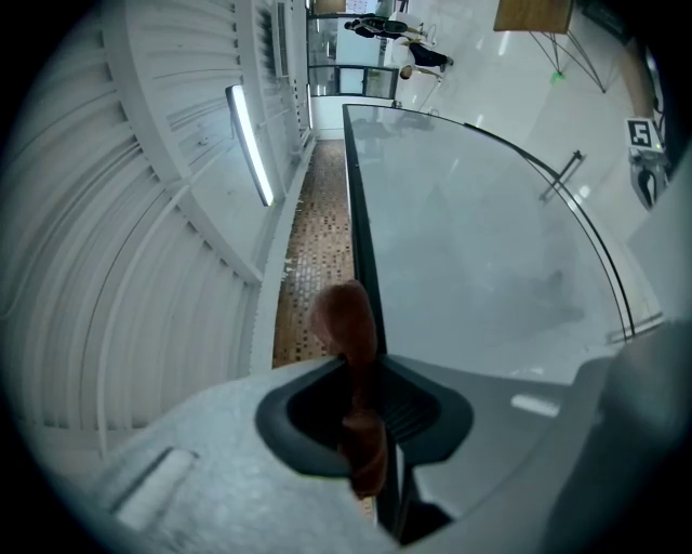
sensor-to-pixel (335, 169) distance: 3.08 metres
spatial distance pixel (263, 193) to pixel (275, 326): 1.27 metres
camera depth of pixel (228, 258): 1.25 metres
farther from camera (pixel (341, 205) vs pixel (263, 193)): pixel (341, 205)
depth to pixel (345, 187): 2.71 metres
